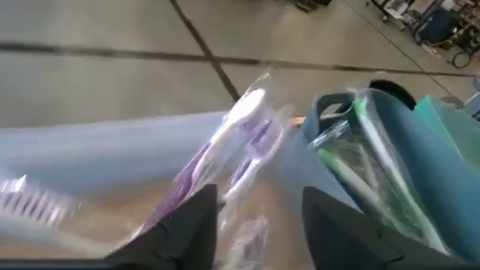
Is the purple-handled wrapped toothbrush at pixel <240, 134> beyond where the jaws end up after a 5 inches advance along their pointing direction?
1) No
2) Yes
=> 1
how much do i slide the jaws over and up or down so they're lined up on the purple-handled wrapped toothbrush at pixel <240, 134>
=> 0.2 inches left, 0.2 inches up.
